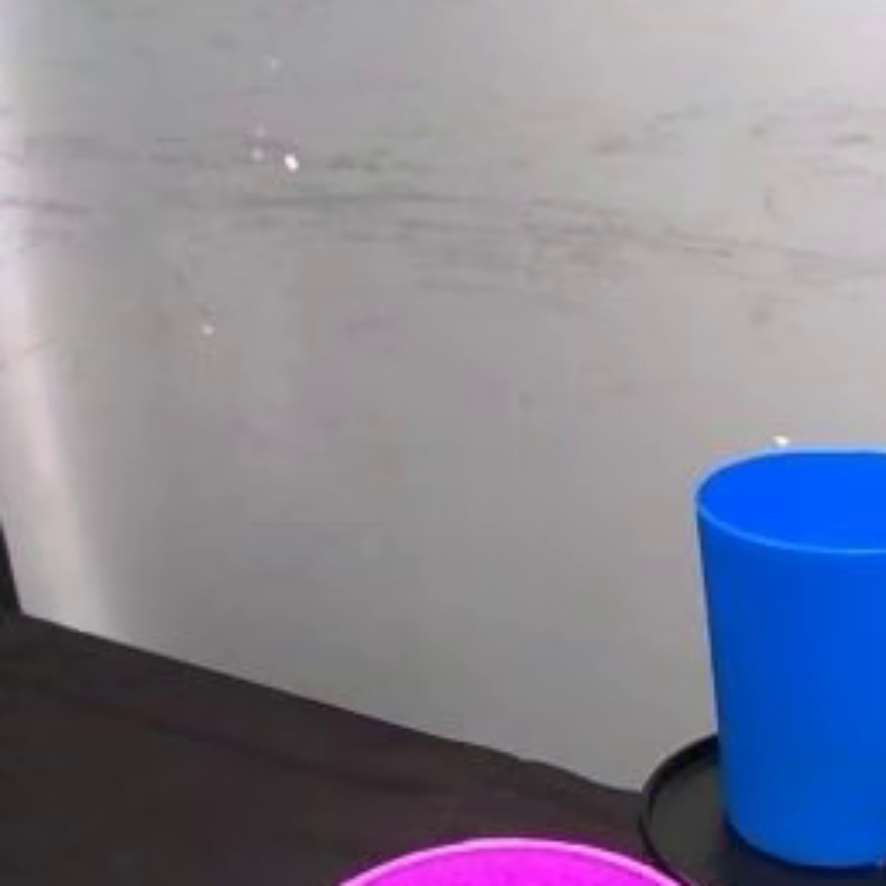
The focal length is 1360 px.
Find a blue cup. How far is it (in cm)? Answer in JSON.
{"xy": [839, 558], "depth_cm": 26.6}
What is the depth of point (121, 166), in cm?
90.8
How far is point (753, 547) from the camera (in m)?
0.276
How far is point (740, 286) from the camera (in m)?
0.708
